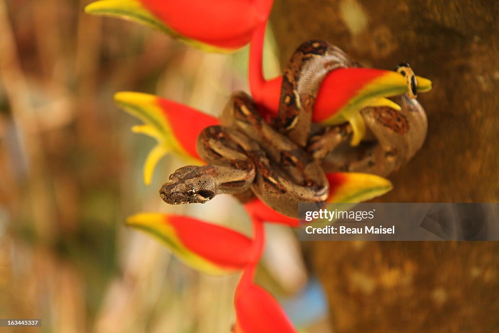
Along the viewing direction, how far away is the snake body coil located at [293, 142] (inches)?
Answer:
15.2 inches
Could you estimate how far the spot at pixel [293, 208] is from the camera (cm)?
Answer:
36.4 centimetres
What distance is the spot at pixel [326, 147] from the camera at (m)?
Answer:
0.392 metres
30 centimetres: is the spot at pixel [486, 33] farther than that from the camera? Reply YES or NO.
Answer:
YES
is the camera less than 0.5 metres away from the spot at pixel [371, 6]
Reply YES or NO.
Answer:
YES
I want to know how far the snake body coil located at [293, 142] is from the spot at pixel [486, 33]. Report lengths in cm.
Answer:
12.6 centimetres
